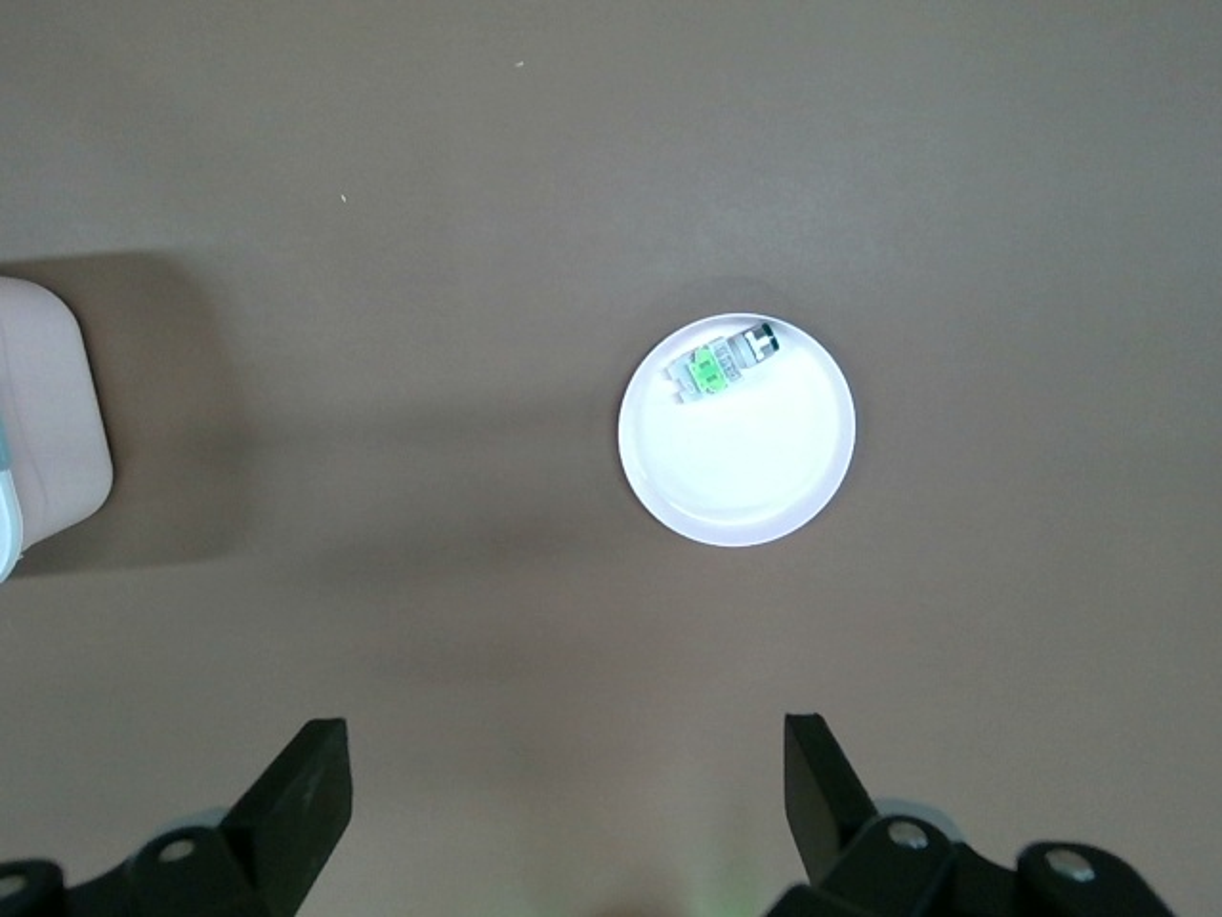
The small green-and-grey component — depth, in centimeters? 55 centimeters
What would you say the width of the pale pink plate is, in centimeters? 19 centimeters
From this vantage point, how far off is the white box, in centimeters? 52 centimeters
